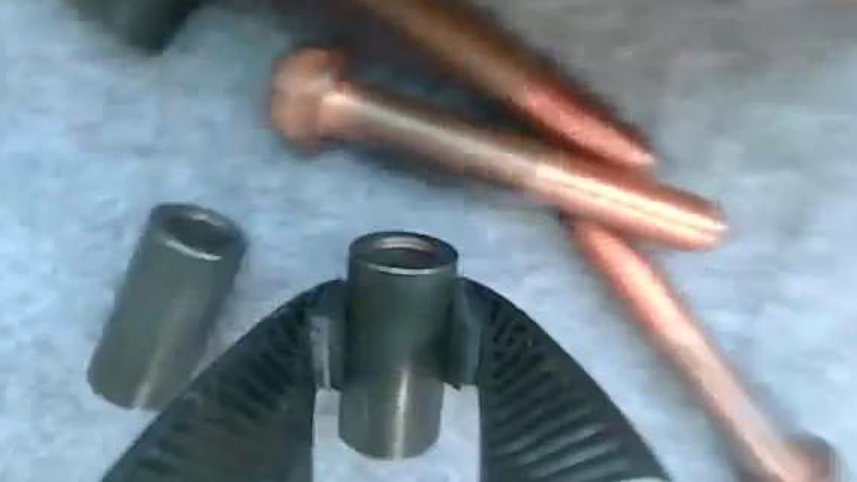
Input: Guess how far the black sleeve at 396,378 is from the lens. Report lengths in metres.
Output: The camera is separated from the black sleeve at 396,378 by 0.112 m.
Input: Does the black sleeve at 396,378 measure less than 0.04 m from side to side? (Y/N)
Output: Y
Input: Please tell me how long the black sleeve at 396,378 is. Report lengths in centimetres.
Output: Based on the photo, the length of the black sleeve at 396,378 is estimated at 3.8 cm.
